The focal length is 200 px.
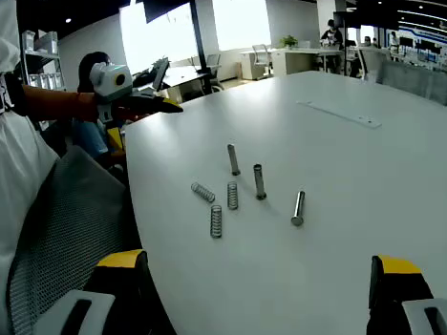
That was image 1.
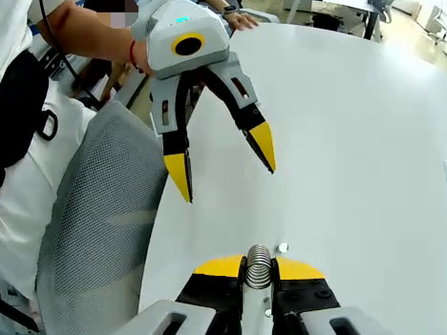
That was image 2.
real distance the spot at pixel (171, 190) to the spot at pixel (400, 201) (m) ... 0.397
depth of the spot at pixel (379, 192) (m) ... 0.262
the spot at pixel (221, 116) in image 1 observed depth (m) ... 0.636
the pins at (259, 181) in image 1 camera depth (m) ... 0.289
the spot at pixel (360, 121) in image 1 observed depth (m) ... 0.454
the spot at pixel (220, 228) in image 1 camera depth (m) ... 0.269
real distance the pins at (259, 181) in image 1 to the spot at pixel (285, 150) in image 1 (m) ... 0.150
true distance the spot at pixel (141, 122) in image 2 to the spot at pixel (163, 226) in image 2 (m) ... 0.172
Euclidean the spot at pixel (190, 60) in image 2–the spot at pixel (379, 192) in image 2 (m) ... 0.335
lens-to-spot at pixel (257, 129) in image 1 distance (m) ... 0.513
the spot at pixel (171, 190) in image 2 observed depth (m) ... 0.331
